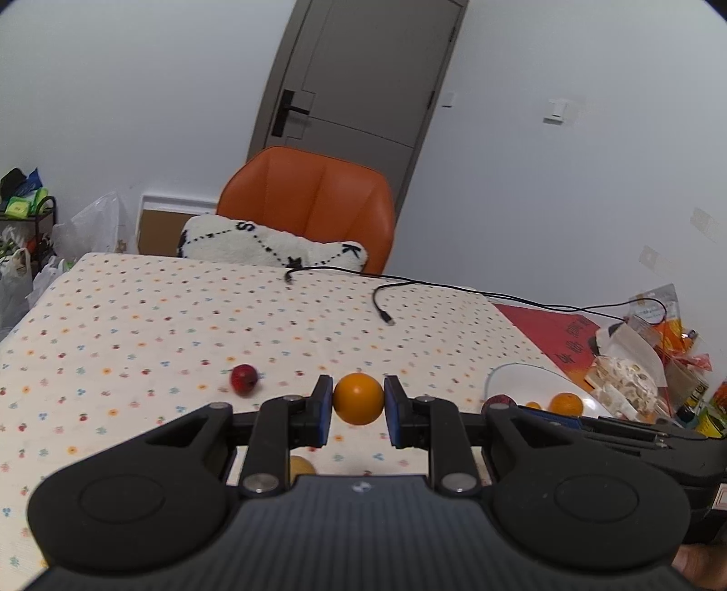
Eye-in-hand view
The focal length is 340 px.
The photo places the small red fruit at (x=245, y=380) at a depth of ten inches.
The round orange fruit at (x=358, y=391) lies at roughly five inches from the camera.
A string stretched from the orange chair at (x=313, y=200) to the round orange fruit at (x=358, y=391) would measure thirty-three inches.
